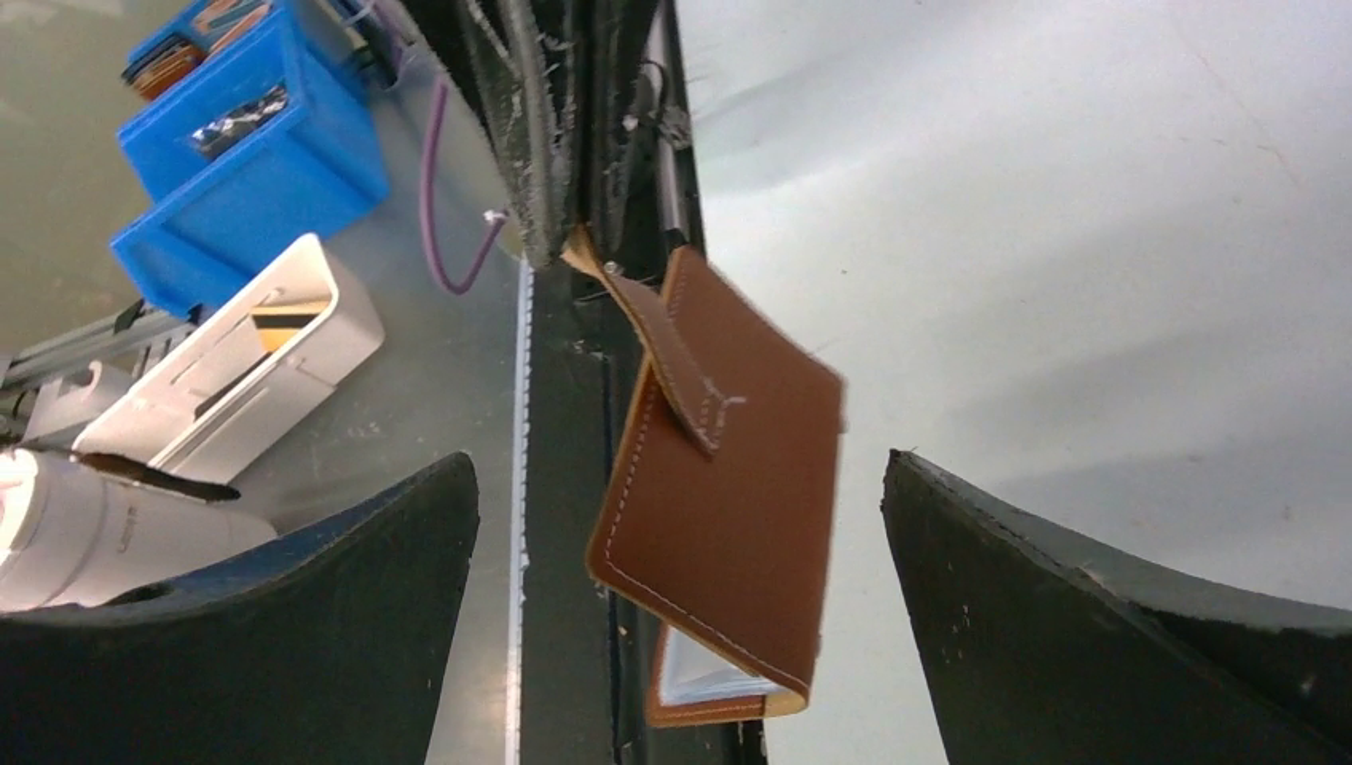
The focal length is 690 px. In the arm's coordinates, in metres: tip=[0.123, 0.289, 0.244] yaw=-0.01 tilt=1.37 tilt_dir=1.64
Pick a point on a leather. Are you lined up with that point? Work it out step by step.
Leather: at (711, 537)
Spot straight below the gripper: (700, 483)
Gap right in the image ≈ 0.001 m
Gap up in the image ≈ -0.011 m
Image right, in the arm's axes = (cos(yaw), sin(yaw)) = (cos(-0.01), sin(-0.01)) = (1.000, -0.010)
Image up, in the arm's axes = (-sin(yaw), cos(yaw)) = (0.010, 1.000)
Move = gap right × image right + gap up × image up = 0.001 × (1.000, -0.010) + (-0.011) × (0.010, 1.000) = (0.001, -0.011) m
Goal = tip + move = (0.123, 0.289) + (0.001, -0.011) = (0.124, 0.278) m
Distance to move = √(0.001² + (-0.011)²) = 0.011 m
Lined up (within 0.02 m)? 0.011 < 0.02, so yes
